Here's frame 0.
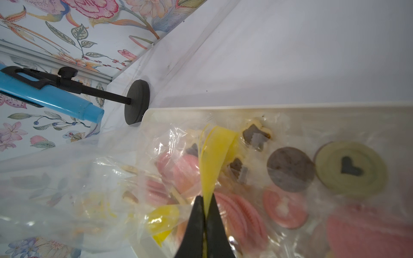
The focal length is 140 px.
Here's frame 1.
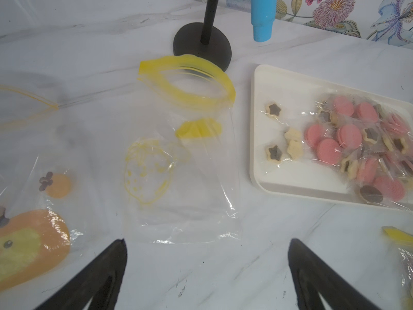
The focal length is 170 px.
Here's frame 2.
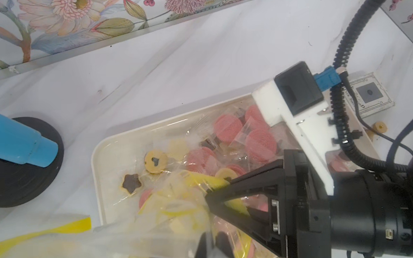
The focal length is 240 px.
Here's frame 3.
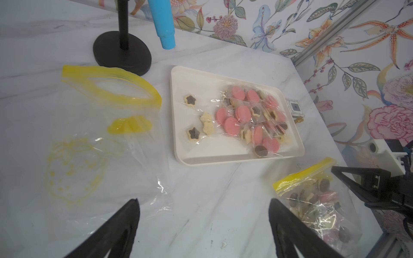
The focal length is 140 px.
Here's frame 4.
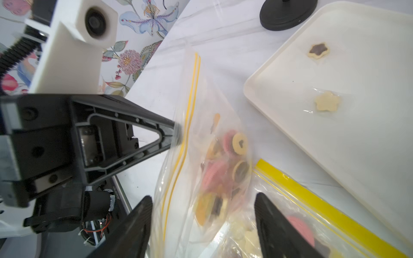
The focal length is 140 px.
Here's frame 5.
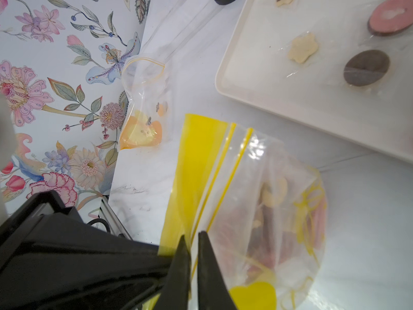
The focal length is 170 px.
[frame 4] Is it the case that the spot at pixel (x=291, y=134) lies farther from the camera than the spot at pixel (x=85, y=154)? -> yes
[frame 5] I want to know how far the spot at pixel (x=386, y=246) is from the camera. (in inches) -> 6.3 inches or so.
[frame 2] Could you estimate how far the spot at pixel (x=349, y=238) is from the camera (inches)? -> About 6.6 inches from the camera.
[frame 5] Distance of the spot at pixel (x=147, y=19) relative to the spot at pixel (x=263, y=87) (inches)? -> approx 21.0 inches
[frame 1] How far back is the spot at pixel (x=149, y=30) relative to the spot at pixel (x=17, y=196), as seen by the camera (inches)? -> Something like 4.3 inches.
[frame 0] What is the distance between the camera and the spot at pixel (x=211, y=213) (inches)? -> The spot at pixel (x=211, y=213) sits about 3.0 inches away.
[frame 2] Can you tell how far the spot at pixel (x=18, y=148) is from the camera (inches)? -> The camera is 8.4 inches from the spot at pixel (x=18, y=148).
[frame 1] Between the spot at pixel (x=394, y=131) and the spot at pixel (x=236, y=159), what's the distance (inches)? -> It's about 12.8 inches.
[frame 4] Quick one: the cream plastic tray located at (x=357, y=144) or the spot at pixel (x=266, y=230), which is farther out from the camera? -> The cream plastic tray located at (x=357, y=144) is more distant.
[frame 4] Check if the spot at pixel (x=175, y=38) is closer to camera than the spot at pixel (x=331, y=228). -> no
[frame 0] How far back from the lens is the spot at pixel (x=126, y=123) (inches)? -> That's 16.0 inches.
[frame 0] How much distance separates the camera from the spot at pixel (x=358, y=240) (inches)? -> It's 3.2 inches away.
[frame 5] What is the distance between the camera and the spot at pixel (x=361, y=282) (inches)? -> 6.6 inches, roughly.
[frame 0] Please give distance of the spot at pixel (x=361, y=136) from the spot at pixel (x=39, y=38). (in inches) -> My estimate is 28.3 inches.
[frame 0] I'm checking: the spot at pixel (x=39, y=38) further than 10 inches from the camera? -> yes
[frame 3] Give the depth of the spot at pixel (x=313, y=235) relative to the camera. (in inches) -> I'd say 2.6 inches.
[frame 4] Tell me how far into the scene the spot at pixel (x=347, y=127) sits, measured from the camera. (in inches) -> 8.0 inches or so.
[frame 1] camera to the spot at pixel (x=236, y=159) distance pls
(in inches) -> Approximately 10.9 inches.
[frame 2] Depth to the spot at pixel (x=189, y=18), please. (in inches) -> Somewhere near 17.9 inches.
